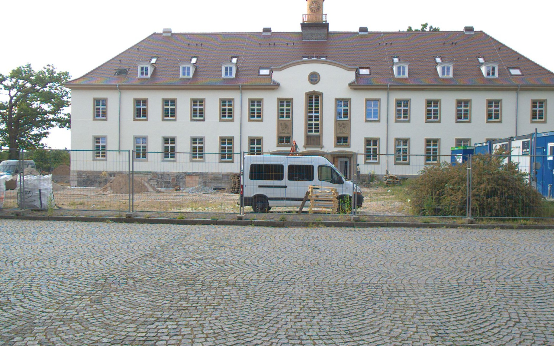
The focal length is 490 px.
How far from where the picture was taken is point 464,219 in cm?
1485

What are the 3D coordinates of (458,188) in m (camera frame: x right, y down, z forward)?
(6.14, 0.51, 16.33)

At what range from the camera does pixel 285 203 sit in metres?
20.7

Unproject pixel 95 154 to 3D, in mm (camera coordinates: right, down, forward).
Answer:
(-18789, -1799, 50973)

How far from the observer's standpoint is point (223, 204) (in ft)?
88.9

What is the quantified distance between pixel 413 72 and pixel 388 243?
140 ft

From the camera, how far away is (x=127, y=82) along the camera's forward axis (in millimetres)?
50464

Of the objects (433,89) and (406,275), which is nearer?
(406,275)

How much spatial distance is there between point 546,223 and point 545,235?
2.72 metres

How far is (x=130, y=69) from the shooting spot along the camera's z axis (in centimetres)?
5281

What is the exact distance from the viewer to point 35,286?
21.3 ft

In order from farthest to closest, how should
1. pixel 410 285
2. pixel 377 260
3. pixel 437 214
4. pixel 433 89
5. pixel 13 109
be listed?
pixel 13 109, pixel 433 89, pixel 437 214, pixel 377 260, pixel 410 285

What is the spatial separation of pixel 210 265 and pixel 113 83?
4636 centimetres

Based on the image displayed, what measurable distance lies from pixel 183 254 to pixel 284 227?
5.53 metres

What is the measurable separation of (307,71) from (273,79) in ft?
11.4

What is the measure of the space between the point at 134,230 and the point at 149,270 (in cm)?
518

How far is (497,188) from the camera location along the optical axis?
1572 centimetres

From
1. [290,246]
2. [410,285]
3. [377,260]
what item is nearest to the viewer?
[410,285]

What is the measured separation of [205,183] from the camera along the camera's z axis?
49.9 meters

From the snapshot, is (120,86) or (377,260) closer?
(377,260)

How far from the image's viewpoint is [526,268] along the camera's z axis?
25.2ft

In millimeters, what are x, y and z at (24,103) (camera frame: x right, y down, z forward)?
(-37143, -9773, 72690)

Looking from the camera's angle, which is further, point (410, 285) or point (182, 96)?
point (182, 96)
